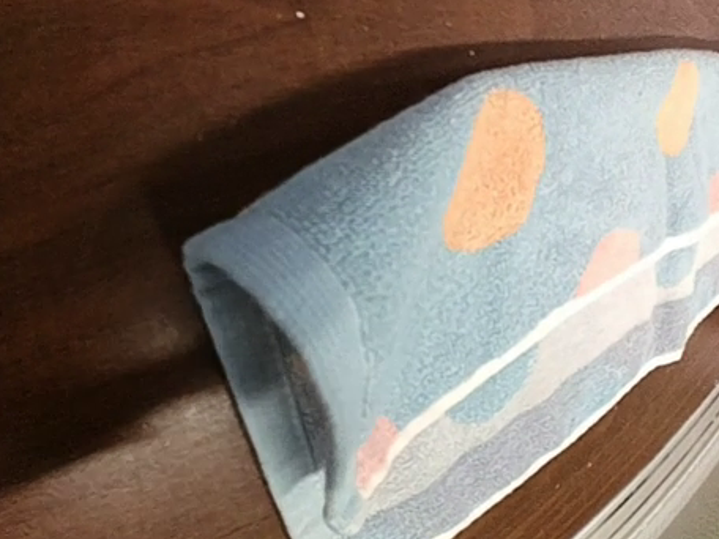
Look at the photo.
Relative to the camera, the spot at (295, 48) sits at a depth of 11.3 centimetres.
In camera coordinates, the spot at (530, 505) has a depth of 22.3 centimetres.
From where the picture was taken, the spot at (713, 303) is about 29.0 centimetres away.
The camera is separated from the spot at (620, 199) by 18.5 centimetres.
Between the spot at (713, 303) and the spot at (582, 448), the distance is 14.5 centimetres.
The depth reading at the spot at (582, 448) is 23.8 centimetres.
